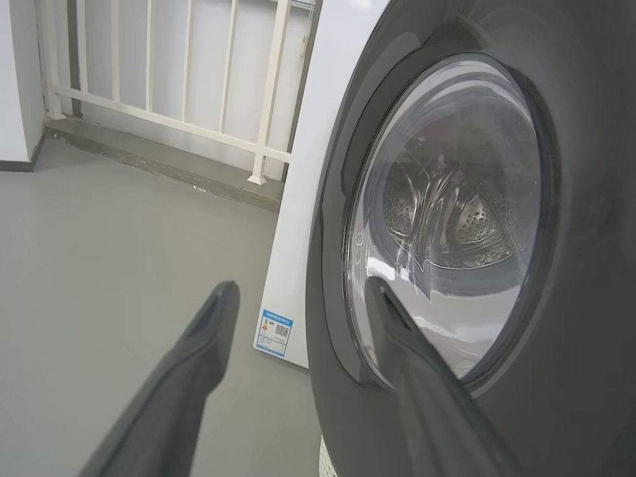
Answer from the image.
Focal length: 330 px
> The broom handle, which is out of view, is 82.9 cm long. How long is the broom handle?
82.9 cm
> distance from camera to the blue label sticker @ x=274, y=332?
Roughly 24.5 in.
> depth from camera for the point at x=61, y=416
Roughly 16.9 in.
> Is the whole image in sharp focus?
No, the gripper fingers in the foreground look blurry.
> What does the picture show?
A gripper's two dark fingers are in front of a washing machine with a round clear door, with a grey floor and a white railing behind.
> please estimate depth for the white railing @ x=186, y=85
Roughly 44.2 in.
